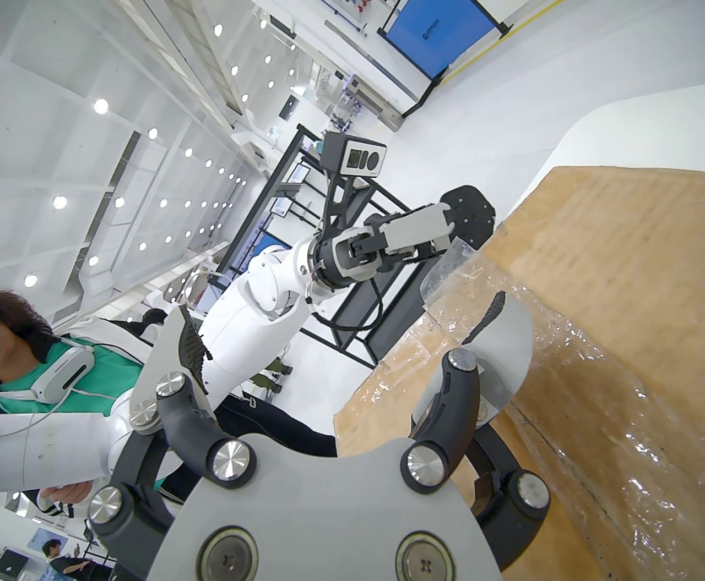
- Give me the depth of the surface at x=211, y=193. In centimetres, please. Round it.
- 538 cm.
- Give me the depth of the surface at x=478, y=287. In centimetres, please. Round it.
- 15 cm.
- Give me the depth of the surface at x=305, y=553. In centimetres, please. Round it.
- 5 cm.
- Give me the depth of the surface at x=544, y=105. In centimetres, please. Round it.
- 139 cm.
